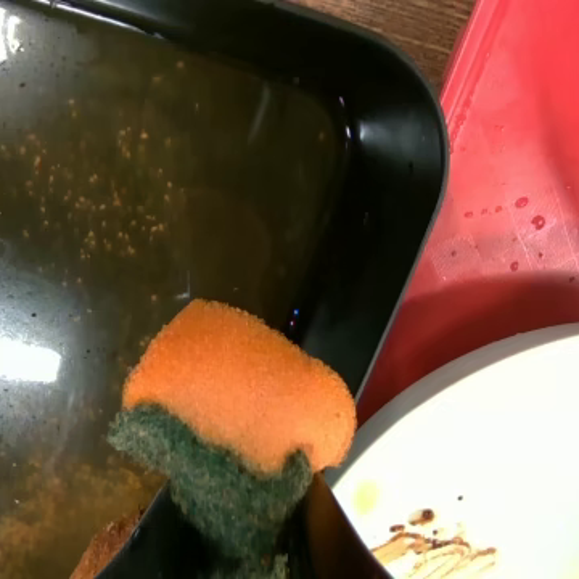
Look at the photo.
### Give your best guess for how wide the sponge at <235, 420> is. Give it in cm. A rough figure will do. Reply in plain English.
3 centimetres, roughly.

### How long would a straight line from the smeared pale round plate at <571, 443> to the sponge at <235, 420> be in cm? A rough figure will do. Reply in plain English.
It comes to 15 centimetres.

